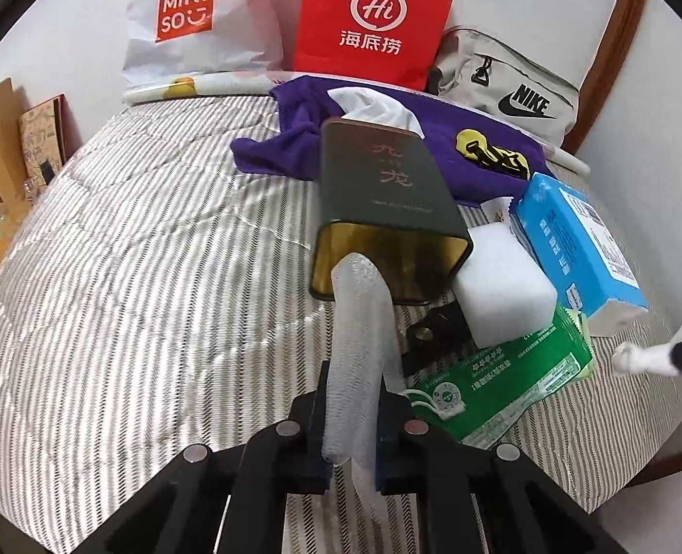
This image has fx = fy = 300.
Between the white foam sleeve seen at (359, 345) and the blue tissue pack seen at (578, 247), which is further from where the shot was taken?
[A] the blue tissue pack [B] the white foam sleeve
[A] the blue tissue pack
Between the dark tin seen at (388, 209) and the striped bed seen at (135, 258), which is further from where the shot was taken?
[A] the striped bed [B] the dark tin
[A] the striped bed
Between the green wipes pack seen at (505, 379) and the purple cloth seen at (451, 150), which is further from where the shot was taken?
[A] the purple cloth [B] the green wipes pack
[A] the purple cloth
